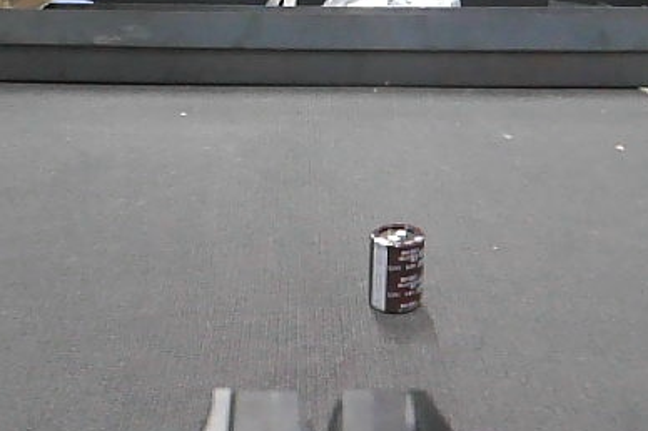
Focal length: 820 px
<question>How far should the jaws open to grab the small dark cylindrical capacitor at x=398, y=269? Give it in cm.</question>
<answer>I'd say 2.9 centimeters.</answer>
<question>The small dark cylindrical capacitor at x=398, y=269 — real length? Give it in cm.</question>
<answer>Roughly 5.0 centimeters at its longest.</answer>
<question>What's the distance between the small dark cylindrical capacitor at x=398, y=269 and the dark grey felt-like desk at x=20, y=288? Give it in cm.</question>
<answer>Looks like 22.0 centimeters.</answer>
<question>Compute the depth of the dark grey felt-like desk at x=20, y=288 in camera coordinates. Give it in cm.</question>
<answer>Its depth is about 48.2 centimeters.</answer>
